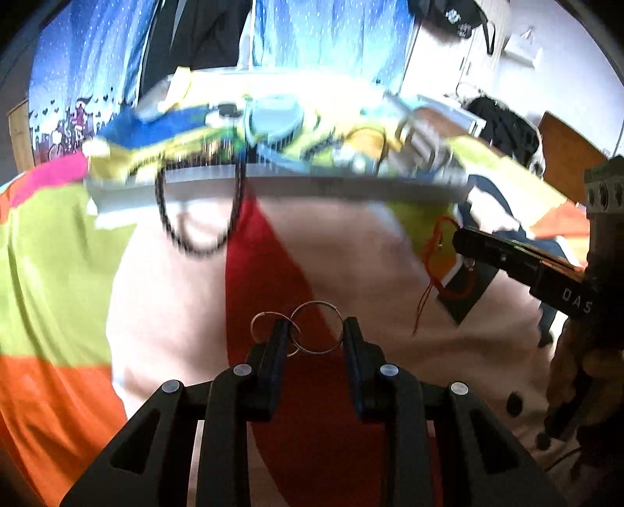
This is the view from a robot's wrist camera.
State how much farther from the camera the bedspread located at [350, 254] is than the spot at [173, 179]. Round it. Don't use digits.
Two inches

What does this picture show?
A black two-fingered gripper holds thin metal rings above a colourful bedspread, with a tray of assorted small items behind them.

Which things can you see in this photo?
Gripper, metal rings, bedspread, tray of small items, black beaded loop, orange-red cord, curtains

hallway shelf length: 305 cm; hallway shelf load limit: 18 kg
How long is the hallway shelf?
305 cm

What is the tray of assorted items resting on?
A colourful bedspread

